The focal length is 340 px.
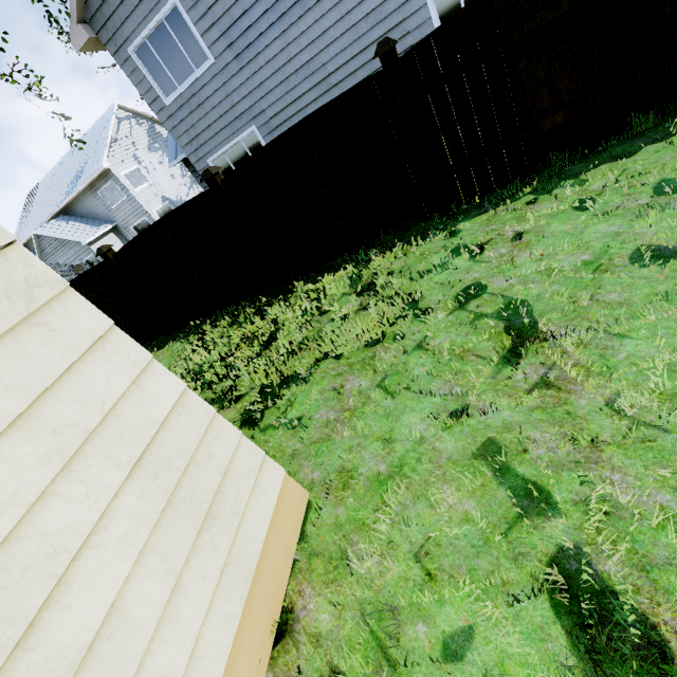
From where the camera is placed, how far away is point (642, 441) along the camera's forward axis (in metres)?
1.81

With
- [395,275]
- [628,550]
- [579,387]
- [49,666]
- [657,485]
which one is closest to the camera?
[49,666]

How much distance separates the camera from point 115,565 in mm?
1441

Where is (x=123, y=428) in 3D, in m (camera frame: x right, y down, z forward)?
(-1.03, 0.43, 1.62)

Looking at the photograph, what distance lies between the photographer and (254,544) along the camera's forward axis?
2.08 m

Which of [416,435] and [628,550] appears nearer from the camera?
[628,550]

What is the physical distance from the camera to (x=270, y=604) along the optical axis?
209 centimetres

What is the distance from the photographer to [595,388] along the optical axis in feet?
7.01

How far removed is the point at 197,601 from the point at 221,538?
285mm

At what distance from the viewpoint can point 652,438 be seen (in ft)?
5.91

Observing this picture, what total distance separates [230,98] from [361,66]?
365cm

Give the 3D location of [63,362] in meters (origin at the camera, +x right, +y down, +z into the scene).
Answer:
(-1.20, 0.10, 1.47)

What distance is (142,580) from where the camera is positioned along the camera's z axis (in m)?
1.52

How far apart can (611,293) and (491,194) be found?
2789 mm

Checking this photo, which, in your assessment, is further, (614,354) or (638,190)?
(638,190)

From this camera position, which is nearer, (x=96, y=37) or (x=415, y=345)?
(x=415, y=345)

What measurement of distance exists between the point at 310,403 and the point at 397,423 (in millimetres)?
1070

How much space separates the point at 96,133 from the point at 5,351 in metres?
33.6

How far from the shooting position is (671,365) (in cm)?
201

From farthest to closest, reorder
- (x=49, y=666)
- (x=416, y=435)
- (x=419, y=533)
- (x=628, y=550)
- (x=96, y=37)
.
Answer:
1. (x=96, y=37)
2. (x=416, y=435)
3. (x=419, y=533)
4. (x=628, y=550)
5. (x=49, y=666)

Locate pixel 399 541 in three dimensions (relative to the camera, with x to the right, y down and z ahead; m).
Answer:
(0.37, 1.24, 2.08)

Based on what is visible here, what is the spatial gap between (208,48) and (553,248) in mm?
9941

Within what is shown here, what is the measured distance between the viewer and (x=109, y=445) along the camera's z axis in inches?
60.9
